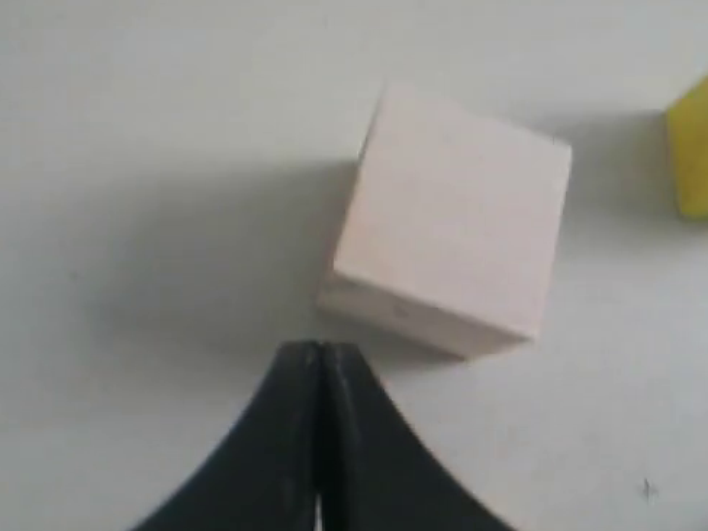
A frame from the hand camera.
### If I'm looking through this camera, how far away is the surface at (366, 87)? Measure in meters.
0.368m

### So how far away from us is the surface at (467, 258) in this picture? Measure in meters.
0.271m

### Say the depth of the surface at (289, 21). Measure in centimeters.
37.0cm

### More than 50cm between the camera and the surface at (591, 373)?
no

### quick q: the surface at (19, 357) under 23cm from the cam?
no

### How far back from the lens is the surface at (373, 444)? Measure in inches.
3.4in

